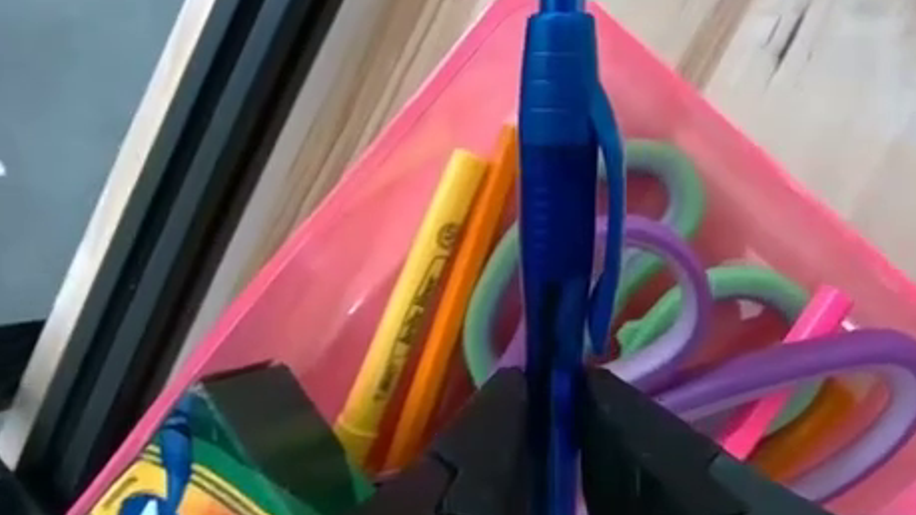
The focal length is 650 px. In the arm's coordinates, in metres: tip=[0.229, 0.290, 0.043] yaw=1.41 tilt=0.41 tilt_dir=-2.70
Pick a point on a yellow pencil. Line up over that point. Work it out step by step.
Yellow pencil: pixel (416, 292)
Going straight down, the gripper lands at: (562, 399)
Gap right in the picture ≈ -0.038 m
Gap up in the picture ≈ 0.017 m
Picture right, in the arm's axes = (cos(yaw), sin(yaw)) = (cos(1.41), sin(1.41)) = (0.160, 0.987)
Picture up, in the arm's axes = (-sin(yaw), cos(yaw)) = (-0.987, 0.160)
Move = gap right * picture right + gap up * picture up = -0.038 * (0.160, 0.987) + 0.017 * (-0.987, 0.160) = (-0.023, -0.035) m
Goal = tip + move = (0.229, 0.290) + (-0.023, -0.035) = (0.206, 0.255) m
Distance to move = sqrt((-0.023)^2 + (-0.035)^2) = 0.042 m
Lined up to begin with (within 0.02 m)? 0.042 >= 0.02, so no
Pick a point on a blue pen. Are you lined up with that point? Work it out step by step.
Blue pen: pixel (559, 162)
Going straight down, the gripper lands at: (562, 399)
Gap right in the picture ≈ 0.002 m
Gap up in the picture ≈ 0.036 m
Picture right, in the arm's axes = (cos(yaw), sin(yaw)) = (cos(1.41), sin(1.41)) = (0.160, 0.987)
Picture up, in the arm's axes = (-sin(yaw), cos(yaw)) = (-0.987, 0.160)
Move = gap right * picture right + gap up * picture up = 0.002 * (0.160, 0.987) + 0.036 * (-0.987, 0.160) = (-0.035, 0.008) m
Goal = tip + move = (0.229, 0.290) + (-0.035, 0.008) = (0.194, 0.298) m
Distance to move = sqrt((-0.035)^2 + 0.008^2) = 0.036 m
Lined up (within 0.02 m)? 0.036 >= 0.02, so no
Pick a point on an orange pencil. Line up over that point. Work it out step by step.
Orange pencil: pixel (456, 302)
Going straight down, the gripper lands at: (562, 399)
Gap right in the picture ≈ -0.030 m
Gap up in the picture ≈ 0.015 m
Picture right, in the arm's axes = (cos(yaw), sin(yaw)) = (cos(1.41), sin(1.41)) = (0.160, 0.987)
Picture up, in the arm's axes = (-sin(yaw), cos(yaw)) = (-0.987, 0.160)
Move = gap right * picture right + gap up * picture up = -0.030 * (0.160, 0.987) + 0.015 * (-0.987, 0.160) = (-0.020, -0.027) m
Goal = tip + move = (0.229, 0.290) + (-0.020, -0.027) = (0.209, 0.263) m
Distance to move = sqrt((-0.020)^2 + (-0.027)^2) = 0.034 m
Lined up to begin with (within 0.02 m)? 0.034 >= 0.02, so no
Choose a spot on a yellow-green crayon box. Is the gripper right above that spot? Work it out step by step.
Yellow-green crayon box: pixel (190, 472)
Going straight down, the gripper lands at: (562, 399)
Gap right in the picture ≈ -0.073 m
Gap up in the picture ≈ -0.017 m
Picture right, in the arm's axes = (cos(yaw), sin(yaw)) = (cos(1.41), sin(1.41)) = (0.160, 0.987)
Picture up, in the arm's axes = (-sin(yaw), cos(yaw)) = (-0.987, 0.160)
Move = gap right * picture right + gap up * picture up = -0.073 * (0.160, 0.987) + (-0.017) * (-0.987, 0.160) = (0.005, -0.075) m
Goal = tip + move = (0.229, 0.290) + (0.005, -0.075) = (0.234, 0.215) m
Distance to move = sqrt(0.005^2 + (-0.075)^2) = 0.075 m
Lined up (within 0.02 m)? 0.075 >= 0.02, so no
